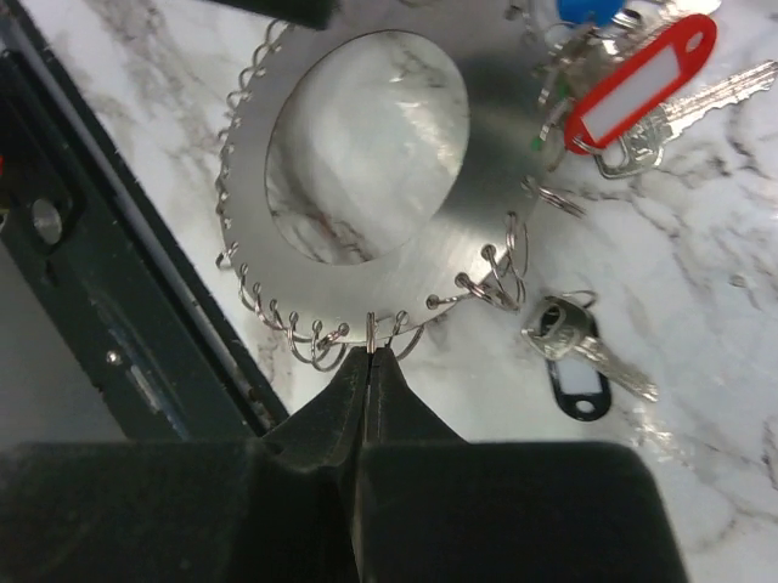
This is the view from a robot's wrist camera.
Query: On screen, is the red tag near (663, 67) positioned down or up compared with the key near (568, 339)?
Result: up
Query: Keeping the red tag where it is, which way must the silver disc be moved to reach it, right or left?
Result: right
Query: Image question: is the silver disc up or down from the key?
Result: up
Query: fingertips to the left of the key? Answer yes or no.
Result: yes
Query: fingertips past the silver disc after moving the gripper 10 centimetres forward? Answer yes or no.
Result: yes
